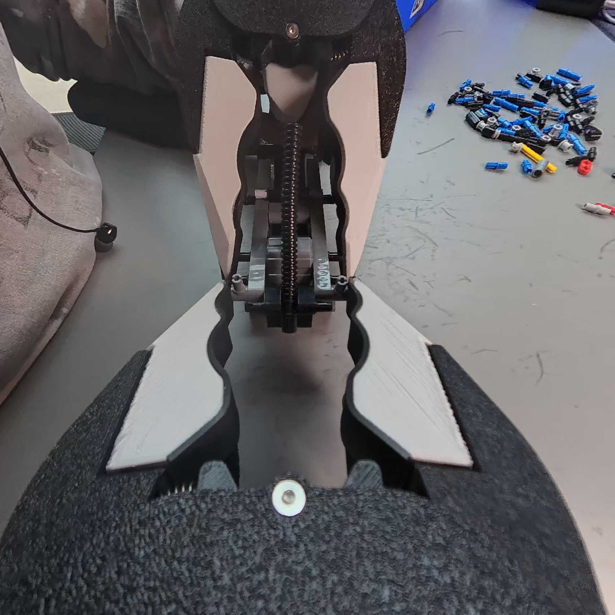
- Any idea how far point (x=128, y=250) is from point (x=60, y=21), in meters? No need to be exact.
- Just about 0.21 m.
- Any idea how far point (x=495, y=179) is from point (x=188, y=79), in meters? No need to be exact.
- Just about 0.25 m.
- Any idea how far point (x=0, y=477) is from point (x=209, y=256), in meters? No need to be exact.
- Just about 0.17 m.
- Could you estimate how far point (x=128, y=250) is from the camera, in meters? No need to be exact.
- About 0.21 m from the camera.
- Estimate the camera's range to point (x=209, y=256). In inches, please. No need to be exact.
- Roughly 8 in from the viewpoint.
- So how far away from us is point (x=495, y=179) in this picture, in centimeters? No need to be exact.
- Maybe 26 cm.
